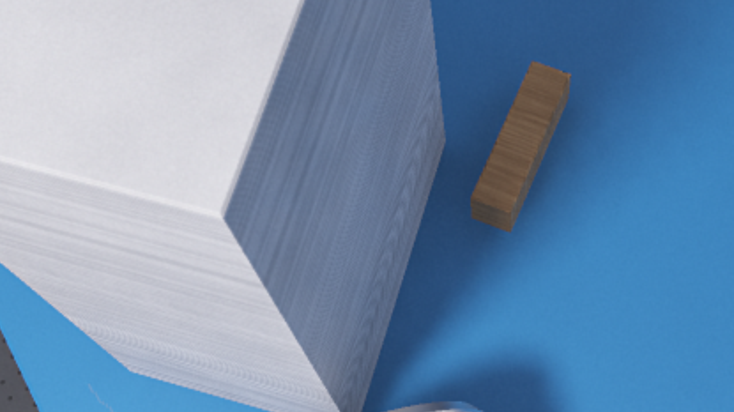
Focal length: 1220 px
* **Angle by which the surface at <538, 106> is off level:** 0°
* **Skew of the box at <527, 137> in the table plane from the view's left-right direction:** 66°
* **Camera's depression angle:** 68°
